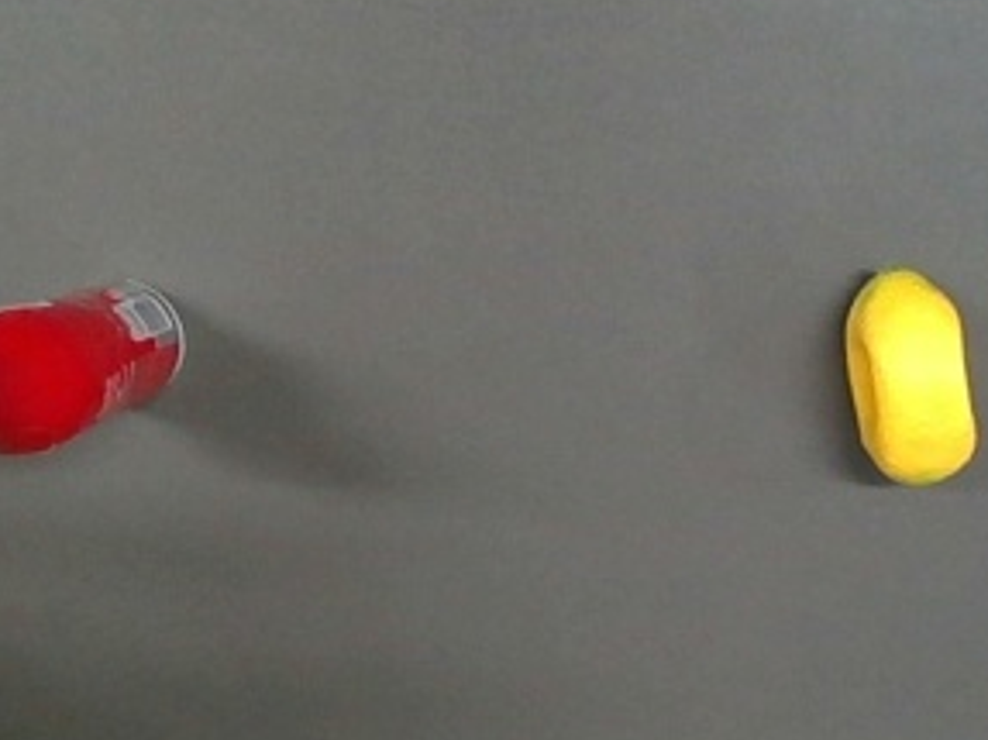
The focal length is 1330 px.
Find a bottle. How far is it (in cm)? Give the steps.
Position in the image: (25, 376)
Edges: (6, 306), (37, 448)
Span in pixels = sqrt((37 - 6)^2 + (448 - 306)^2) = 145 px
True span ≈ 5.2 cm
Depth = focal length * true span / span in pixels = 1330 * 5.2 / 145 = 47.7 cm
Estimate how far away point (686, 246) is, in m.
0.54
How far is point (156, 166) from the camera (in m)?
0.54
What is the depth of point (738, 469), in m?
0.56
